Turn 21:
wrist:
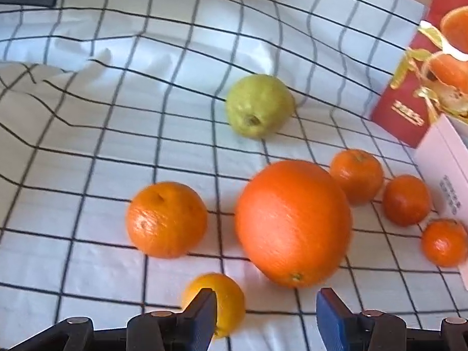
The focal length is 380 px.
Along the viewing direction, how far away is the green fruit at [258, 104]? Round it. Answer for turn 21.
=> 31 centimeters.
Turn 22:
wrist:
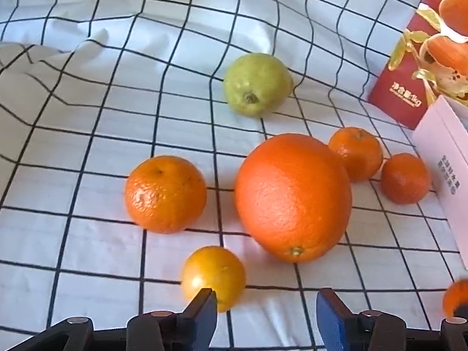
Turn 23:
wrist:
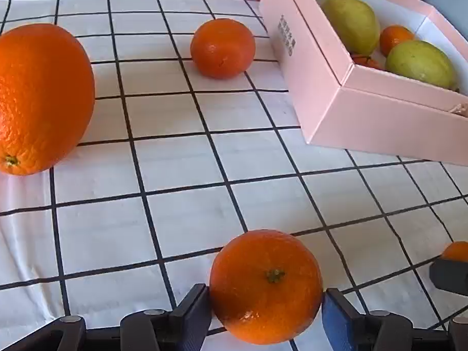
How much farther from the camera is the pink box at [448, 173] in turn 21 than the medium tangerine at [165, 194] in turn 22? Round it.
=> 16 centimeters.
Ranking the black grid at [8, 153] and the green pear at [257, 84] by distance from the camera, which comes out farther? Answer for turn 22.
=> The green pear.
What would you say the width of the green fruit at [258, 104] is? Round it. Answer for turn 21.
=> 6 centimeters.
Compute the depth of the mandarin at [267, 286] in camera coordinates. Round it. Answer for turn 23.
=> 13 centimeters.
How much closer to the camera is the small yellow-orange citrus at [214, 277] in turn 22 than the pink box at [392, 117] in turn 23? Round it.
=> 6 centimeters.
